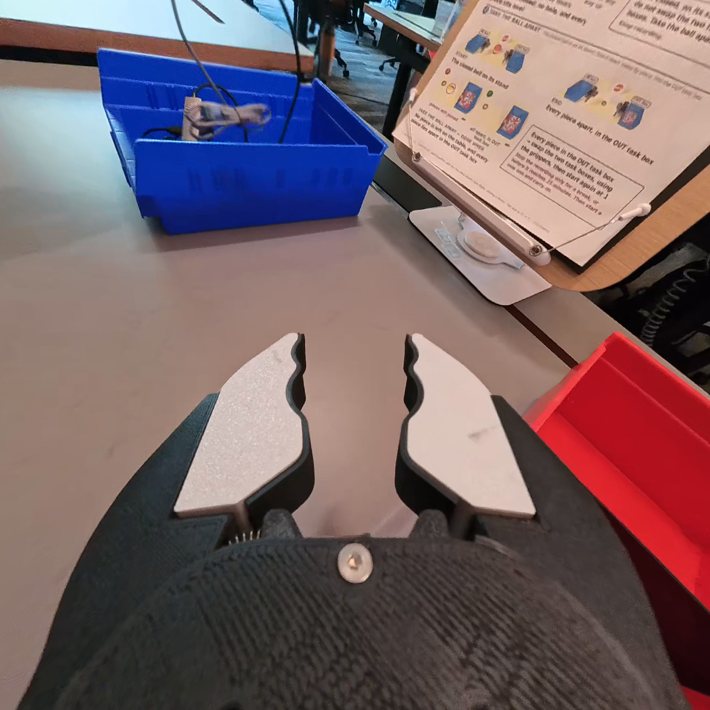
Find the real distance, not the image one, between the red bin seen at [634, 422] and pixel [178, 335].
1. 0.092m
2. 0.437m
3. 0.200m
2. 0.437m
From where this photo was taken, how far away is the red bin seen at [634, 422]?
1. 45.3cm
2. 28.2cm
2. 28.2cm
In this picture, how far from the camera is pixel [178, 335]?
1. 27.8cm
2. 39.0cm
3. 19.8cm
1. 27.8cm
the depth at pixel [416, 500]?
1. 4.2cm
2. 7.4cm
2. 7.4cm
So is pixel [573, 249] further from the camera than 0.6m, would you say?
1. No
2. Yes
1. No
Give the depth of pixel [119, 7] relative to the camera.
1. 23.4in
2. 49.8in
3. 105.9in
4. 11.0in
1. 23.4in
